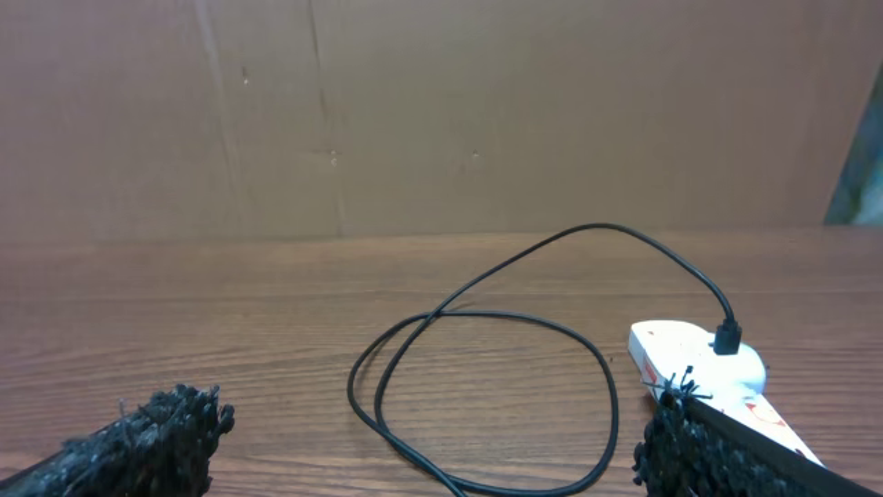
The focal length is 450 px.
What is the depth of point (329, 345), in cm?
41.9
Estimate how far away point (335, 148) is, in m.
0.607
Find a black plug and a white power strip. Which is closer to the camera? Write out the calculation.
Black plug: at (727, 337), depth ≈ 28.7 cm
White power strip: at (669, 344), depth ≈ 33.2 cm
Depths: 28.7 < 33.2
Answer: black plug
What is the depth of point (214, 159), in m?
0.622
